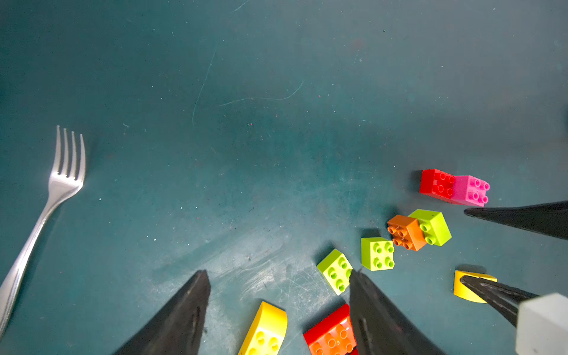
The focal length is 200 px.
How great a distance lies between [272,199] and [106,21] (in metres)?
0.246

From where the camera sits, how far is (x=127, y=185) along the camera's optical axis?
0.200m

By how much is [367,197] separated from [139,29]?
0.318m

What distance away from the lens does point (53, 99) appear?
0.626 feet

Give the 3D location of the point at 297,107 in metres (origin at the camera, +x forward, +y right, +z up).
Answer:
(0.244, 0.020, 0.075)

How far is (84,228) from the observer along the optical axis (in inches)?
7.48

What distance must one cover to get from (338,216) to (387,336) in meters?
0.187

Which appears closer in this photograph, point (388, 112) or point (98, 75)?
point (98, 75)

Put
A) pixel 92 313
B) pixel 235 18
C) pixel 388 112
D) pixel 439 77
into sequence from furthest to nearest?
pixel 439 77 → pixel 388 112 → pixel 235 18 → pixel 92 313

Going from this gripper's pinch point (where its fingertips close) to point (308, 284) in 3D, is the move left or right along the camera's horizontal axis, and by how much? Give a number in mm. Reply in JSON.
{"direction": "right", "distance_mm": 31}

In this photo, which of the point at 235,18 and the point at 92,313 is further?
the point at 235,18

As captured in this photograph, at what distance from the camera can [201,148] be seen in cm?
21.7

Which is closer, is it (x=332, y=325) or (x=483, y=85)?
(x=332, y=325)

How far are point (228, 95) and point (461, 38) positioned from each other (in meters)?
0.368

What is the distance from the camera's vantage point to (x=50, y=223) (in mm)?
184

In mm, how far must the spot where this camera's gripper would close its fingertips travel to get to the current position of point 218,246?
140

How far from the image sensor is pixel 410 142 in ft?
0.907

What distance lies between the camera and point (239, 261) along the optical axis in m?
0.219

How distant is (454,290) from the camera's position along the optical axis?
27.9 centimetres

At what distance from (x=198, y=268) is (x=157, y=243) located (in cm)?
4.8

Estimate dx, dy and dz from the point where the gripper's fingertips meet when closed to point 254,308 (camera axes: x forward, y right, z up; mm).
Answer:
(124, -30, -90)

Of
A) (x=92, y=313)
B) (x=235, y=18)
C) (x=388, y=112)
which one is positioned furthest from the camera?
(x=388, y=112)

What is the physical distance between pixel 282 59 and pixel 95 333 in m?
0.329

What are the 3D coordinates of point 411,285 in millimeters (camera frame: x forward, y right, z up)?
(265, 175, -141)

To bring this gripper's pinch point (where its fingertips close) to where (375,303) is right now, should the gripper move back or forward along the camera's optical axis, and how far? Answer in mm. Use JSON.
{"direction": "back", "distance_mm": 22}

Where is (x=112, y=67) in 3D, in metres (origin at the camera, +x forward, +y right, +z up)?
(0.203, -0.173, 0.100)

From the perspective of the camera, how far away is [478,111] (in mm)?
308
